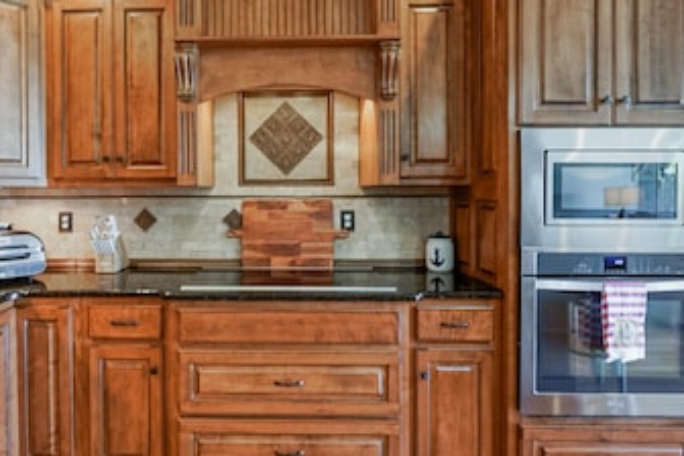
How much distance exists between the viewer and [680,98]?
2.47 m

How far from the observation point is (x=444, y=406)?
2552 millimetres

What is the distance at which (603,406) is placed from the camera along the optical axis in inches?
99.9

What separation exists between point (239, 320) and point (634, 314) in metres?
1.63

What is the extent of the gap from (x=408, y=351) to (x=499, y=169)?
2.90ft

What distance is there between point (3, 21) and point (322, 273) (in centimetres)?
200

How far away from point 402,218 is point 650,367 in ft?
4.23

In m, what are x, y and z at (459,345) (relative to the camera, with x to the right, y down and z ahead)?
(0.49, 0.50, 2.54)

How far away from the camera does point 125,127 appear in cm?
264

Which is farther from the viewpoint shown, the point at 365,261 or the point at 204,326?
the point at 365,261

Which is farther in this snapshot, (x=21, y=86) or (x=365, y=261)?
(x=365, y=261)

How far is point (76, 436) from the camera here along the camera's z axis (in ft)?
7.94

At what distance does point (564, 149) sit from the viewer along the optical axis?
242 cm

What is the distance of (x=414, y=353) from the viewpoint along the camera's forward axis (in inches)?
99.4

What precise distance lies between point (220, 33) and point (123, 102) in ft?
2.00

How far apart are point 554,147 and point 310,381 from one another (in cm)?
143

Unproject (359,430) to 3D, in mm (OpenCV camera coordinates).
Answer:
(55, 865, 2483)

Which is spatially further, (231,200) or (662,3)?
(231,200)

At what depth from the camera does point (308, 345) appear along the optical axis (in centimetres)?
244

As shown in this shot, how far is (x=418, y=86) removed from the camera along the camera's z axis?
274 centimetres

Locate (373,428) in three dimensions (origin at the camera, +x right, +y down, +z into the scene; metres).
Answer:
(0.12, 0.86, 2.49)
